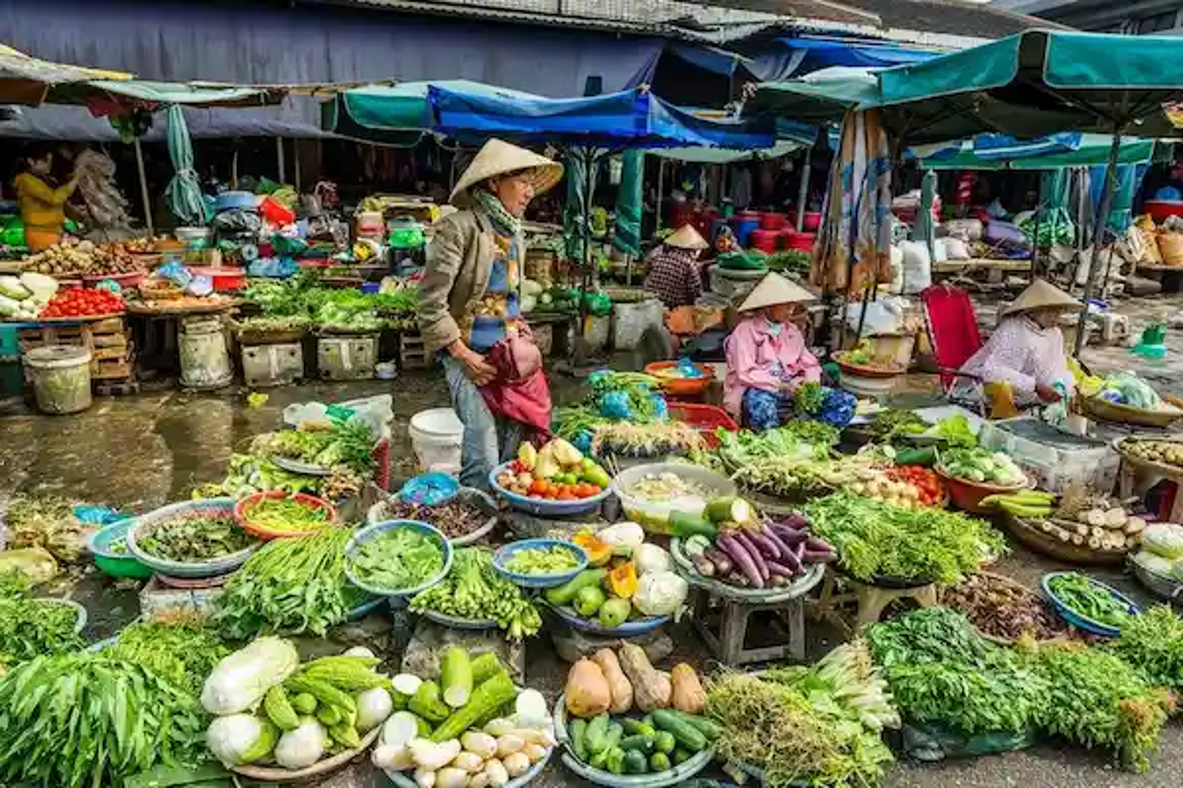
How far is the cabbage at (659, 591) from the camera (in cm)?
350.2
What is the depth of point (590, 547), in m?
3.695
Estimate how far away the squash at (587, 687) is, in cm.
314.6
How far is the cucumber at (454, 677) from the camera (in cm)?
305.5
